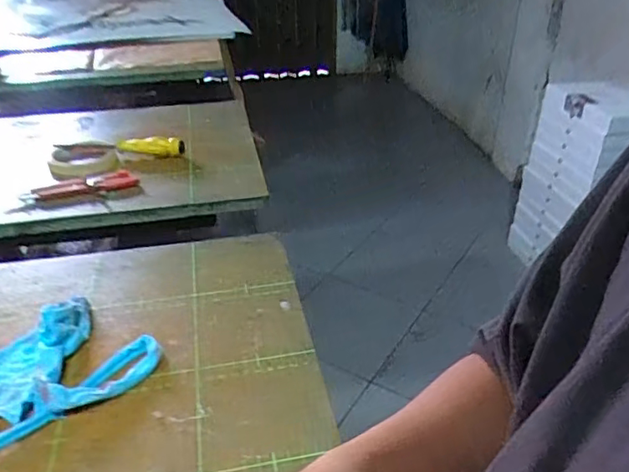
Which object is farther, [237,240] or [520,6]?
[520,6]

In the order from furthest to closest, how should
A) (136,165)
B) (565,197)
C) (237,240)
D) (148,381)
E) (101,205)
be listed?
1. (565,197)
2. (136,165)
3. (101,205)
4. (237,240)
5. (148,381)

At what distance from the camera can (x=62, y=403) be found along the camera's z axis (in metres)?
0.41

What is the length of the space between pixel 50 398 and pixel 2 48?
146.5 centimetres

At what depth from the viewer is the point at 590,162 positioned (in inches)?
66.93

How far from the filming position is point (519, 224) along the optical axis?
195.6 centimetres

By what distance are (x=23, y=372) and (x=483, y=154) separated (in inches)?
96.11

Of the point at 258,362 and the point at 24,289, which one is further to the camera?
the point at 24,289

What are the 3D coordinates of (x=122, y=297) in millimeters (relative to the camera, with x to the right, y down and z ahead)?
(-187, 60, 535)

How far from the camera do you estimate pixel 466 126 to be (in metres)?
2.51

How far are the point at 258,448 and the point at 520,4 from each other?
8.091ft

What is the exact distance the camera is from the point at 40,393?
0.41 m

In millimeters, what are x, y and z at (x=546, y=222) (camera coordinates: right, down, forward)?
(805, -48, 1903)

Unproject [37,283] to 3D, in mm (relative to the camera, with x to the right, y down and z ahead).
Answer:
(-277, 47, 549)

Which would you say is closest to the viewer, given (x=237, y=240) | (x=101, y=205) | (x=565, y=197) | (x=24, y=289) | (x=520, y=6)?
(x=24, y=289)

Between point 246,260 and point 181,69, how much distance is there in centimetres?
80.6

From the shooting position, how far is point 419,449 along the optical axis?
0.971 feet

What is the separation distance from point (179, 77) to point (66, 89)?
0.28 m

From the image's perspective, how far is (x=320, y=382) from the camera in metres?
0.43

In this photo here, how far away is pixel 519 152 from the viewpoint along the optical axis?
2553 millimetres

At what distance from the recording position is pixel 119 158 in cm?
81.1

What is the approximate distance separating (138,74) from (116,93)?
0.13 meters
